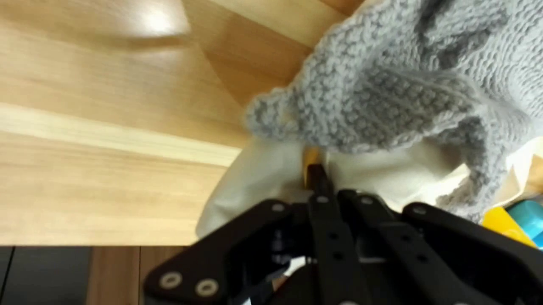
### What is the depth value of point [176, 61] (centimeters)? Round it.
18 cm

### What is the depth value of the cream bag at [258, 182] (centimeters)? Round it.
16 cm

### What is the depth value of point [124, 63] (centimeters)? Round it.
17 cm

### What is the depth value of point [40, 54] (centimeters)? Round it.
16 cm

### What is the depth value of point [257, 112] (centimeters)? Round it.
16 cm

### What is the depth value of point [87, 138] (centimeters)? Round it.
21 cm

